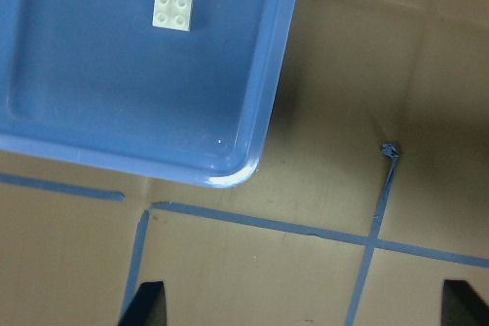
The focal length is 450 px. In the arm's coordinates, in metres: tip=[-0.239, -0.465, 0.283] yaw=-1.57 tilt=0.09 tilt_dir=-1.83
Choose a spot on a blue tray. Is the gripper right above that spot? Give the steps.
Blue tray: at (74, 79)
Spot straight below the gripper: (260, 148)
Gap right in the image ≈ -0.170 m
Gap up in the image ≈ 0.067 m
Image right, in the arm's axes = (cos(yaw), sin(yaw)) = (cos(-1.57), sin(-1.57)) = (0.001, -1.000)
Image up, in the arm's axes = (-sin(yaw), cos(yaw)) = (1.000, 0.001)
Move = gap right * image right + gap up * image up = -0.170 * (0.001, -1.000) + 0.067 * (1.000, 0.001) = (0.067, 0.170) m
Goal = tip + move = (-0.239, -0.465) + (0.067, 0.170) = (-0.172, -0.295) m
Length of the move = sqrt(0.067^2 + 0.170^2) = 0.183 m
Lined up (within 0.02 m)? 0.183 >= 0.02, so no
